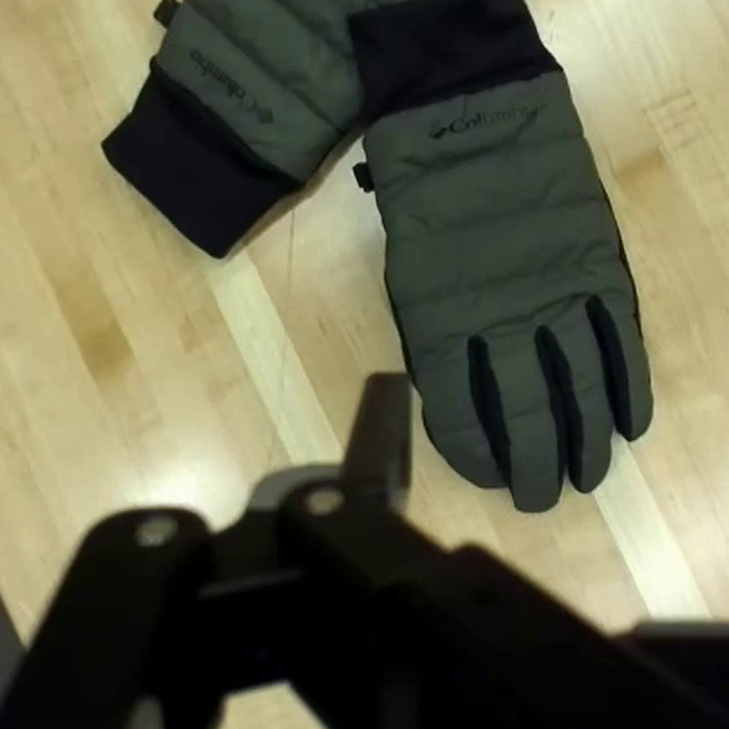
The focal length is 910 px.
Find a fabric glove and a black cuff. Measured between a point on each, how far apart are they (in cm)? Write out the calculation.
Fabric glove: at (511, 289), depth ≈ 41.4 cm
Black cuff: at (444, 46), depth ≈ 43.3 cm
Difference across the image ≈ 12.0 cm
Depth difference = 43.3 - 41.4 = 1.9 cm
Distance = sqrt(difference across the image^2 + depth difference^2) = sqrt(12.0^2 + 1.9^2) = 12.1 cm
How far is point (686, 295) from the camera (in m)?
0.453
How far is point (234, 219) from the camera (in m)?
0.458
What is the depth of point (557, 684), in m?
0.078
